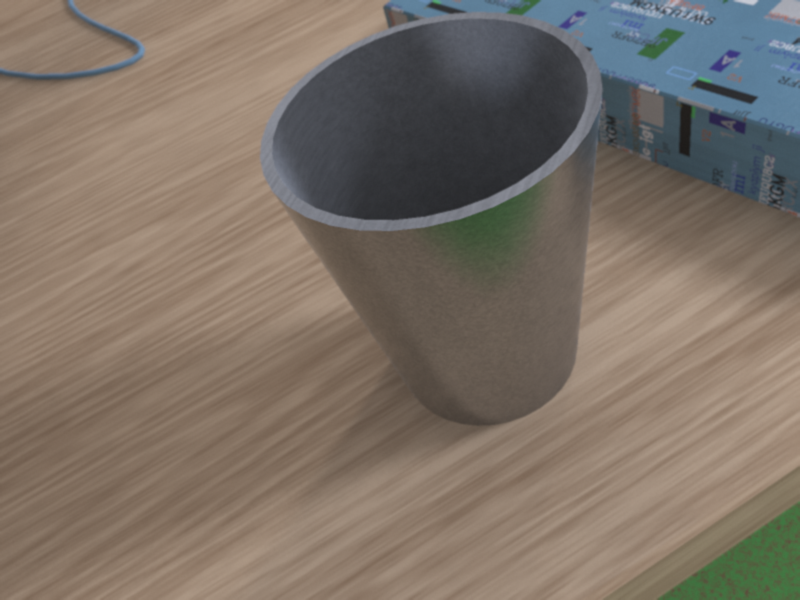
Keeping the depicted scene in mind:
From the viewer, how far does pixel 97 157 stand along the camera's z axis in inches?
14.94

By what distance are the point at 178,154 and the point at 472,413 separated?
0.706 ft

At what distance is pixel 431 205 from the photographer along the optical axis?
0.776ft

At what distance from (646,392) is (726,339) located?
3.0 centimetres

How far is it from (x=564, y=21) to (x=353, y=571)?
0.217 meters

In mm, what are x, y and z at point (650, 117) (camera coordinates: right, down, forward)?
(87, -64, 267)

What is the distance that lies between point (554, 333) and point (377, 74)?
8.4 centimetres

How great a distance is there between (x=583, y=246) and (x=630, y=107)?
105mm

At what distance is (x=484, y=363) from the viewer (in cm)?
19.6

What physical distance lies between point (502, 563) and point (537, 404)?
47 millimetres

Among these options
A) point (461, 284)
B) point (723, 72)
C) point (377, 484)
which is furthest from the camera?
point (723, 72)

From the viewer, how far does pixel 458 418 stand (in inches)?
8.92

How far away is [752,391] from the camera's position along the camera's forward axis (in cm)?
21.4

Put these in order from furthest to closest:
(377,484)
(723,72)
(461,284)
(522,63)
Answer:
1. (723,72)
2. (377,484)
3. (522,63)
4. (461,284)

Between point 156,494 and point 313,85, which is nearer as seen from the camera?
point 313,85

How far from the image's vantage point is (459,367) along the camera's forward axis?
19.8 centimetres

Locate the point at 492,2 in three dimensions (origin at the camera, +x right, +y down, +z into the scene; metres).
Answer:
(0.039, -0.124, 0.321)

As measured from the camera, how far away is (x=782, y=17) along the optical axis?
0.876ft

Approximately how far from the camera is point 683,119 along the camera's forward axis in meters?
0.257

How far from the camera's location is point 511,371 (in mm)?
203

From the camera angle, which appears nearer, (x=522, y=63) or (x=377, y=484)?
(x=522, y=63)

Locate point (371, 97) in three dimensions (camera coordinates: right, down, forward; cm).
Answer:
(-0.8, -5.5, 21.0)

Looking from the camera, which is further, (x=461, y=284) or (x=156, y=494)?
(x=156, y=494)
